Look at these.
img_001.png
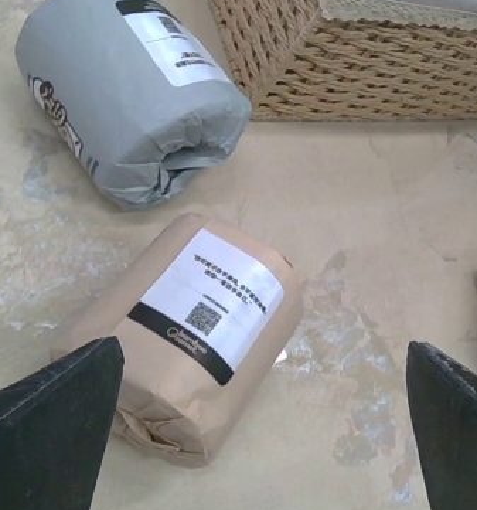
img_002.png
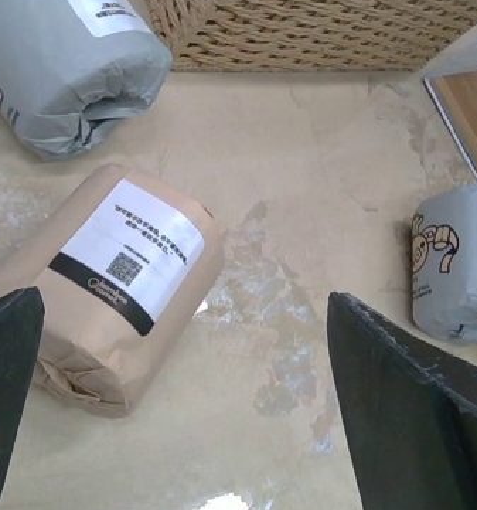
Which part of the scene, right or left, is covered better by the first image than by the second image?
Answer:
left
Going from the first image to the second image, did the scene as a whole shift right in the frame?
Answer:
no
